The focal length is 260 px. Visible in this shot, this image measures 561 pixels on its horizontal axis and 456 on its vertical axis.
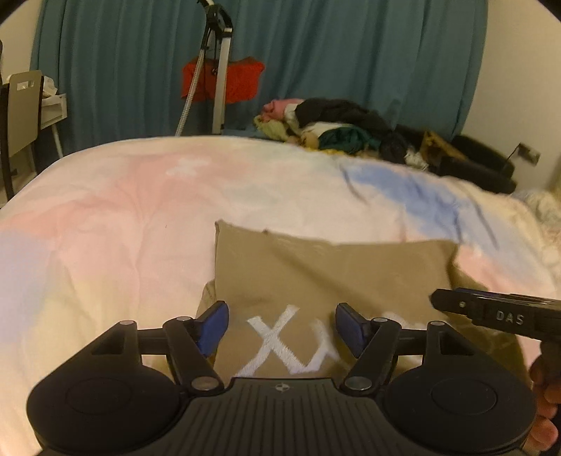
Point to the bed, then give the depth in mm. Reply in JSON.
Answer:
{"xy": [116, 218], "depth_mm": 268}

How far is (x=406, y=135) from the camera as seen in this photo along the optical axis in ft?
4.72

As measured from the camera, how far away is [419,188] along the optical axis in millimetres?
483

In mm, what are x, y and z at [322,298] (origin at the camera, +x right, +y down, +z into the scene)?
(26, 40, 183)

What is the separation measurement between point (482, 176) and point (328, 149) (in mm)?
805

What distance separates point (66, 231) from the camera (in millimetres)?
231

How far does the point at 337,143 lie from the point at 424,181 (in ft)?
2.10

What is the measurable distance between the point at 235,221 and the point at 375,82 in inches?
57.41

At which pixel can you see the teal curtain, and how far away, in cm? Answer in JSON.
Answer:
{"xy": [333, 63], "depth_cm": 120.0}

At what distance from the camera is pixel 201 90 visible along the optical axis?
905 millimetres

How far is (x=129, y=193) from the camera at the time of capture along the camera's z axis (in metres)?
0.31

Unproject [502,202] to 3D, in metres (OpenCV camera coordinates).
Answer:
(0.665, -0.122, 0.577)

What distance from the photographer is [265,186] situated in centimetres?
37.7

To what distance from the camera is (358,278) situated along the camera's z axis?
0.20 meters

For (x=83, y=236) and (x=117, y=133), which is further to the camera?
(x=117, y=133)

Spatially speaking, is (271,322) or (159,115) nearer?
(271,322)

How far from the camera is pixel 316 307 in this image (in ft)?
0.58

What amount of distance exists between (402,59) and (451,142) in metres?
0.72

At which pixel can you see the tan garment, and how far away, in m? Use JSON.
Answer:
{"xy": [326, 274], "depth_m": 0.196}

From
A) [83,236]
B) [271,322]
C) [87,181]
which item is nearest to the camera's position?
[271,322]
